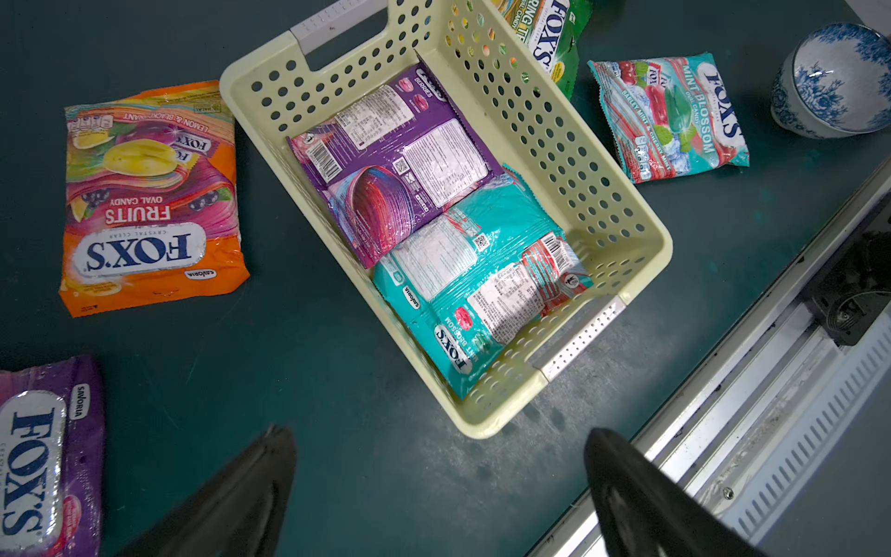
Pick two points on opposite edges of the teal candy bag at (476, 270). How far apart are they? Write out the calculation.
Actual size ≈ 11.6 cm
Edge pixels: (435, 218), (521, 327)
Size in pixels = sqrt((521 - 435)^2 + (327 - 218)^2) = 139 px
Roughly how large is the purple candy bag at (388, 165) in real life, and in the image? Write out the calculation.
Actual size ≈ 14.5 cm
Edge pixels: (328, 204), (465, 118)
Size in pixels = sqrt((465 - 328)^2 + (204 - 118)^2) = 162 px
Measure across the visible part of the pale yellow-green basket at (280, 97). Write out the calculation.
Actual size ≈ 28.9 cm
Edge pixels: (358, 46), (578, 352)
Size in pixels = sqrt((578 - 358)^2 + (352 - 46)^2) = 377 px
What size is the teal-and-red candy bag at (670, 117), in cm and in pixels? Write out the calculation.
Actual size ≈ 12.4 cm
Edge pixels: (661, 58), (679, 175)
Size in pixels = sqrt((679 - 661)^2 + (175 - 58)^2) = 118 px
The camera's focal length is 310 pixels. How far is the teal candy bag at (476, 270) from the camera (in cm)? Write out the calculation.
Depth = focal length * actual size / size in pixels = 310 * 11.6 / 139 = 25.9 cm
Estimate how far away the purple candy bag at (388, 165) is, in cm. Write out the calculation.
Depth = focal length * actual size / size in pixels = 310 * 14.5 / 162 = 27.7 cm
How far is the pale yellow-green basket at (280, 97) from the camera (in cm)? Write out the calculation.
Depth = focal length * actual size / size in pixels = 310 * 28.9 / 377 = 23.8 cm
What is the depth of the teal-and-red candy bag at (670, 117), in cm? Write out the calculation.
Depth = focal length * actual size / size in pixels = 310 * 12.4 / 118 = 32.6 cm
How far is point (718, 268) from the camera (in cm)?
33.4
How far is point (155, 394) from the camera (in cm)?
25.3
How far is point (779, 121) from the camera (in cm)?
35.0
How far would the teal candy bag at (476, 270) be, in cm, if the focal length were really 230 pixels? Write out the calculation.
Depth = focal length * actual size / size in pixels = 230 * 11.6 / 139 = 19.2 cm
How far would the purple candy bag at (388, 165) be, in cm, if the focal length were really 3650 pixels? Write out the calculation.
Depth = focal length * actual size / size in pixels = 3650 * 14.5 / 162 = 326.7 cm
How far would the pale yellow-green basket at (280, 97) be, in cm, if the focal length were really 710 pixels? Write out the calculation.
Depth = focal length * actual size / size in pixels = 710 * 28.9 / 377 = 54.4 cm
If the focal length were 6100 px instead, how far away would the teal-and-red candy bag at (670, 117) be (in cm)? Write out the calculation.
Depth = focal length * actual size / size in pixels = 6100 * 12.4 / 118 = 641.0 cm
